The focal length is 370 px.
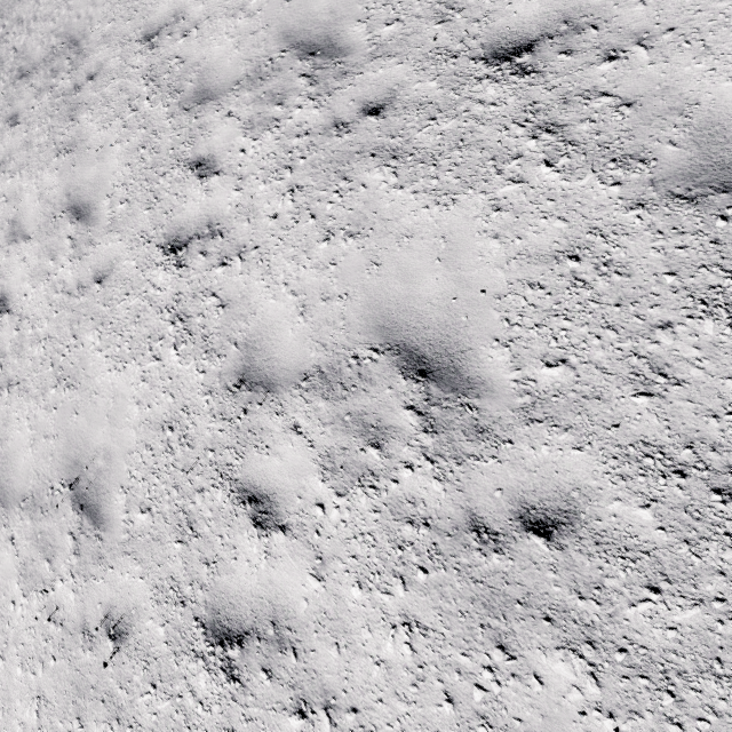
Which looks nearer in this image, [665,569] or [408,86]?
[665,569]

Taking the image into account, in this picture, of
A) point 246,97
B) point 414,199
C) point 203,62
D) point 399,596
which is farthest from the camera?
point 203,62

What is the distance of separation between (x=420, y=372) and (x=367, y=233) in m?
1.48

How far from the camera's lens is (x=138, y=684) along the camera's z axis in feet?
11.1

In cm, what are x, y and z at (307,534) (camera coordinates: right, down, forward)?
(-50, 142, 308)

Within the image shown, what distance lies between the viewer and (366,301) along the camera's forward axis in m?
3.36

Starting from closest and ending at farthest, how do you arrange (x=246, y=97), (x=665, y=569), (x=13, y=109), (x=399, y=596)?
(x=665, y=569) < (x=399, y=596) < (x=246, y=97) < (x=13, y=109)

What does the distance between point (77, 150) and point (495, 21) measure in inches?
252

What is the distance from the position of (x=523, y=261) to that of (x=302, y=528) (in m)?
2.88

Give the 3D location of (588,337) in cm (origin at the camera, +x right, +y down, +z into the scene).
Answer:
(164, -21, 269)

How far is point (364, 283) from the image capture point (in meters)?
3.41

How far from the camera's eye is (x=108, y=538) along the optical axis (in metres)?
3.89

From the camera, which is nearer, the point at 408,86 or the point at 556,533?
the point at 556,533

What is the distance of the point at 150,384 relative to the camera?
415 cm

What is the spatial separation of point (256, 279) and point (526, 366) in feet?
9.18

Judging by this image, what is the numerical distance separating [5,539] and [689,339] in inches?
288

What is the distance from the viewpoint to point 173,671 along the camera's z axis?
10.7 feet

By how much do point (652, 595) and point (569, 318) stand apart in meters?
1.86

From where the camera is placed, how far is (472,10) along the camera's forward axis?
12.3 ft

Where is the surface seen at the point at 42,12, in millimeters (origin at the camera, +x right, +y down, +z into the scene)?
(-6835, -7488, 7742)

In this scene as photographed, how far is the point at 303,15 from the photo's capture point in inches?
181

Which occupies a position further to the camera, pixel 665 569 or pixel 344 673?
pixel 344 673

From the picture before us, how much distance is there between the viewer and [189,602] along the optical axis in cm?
336
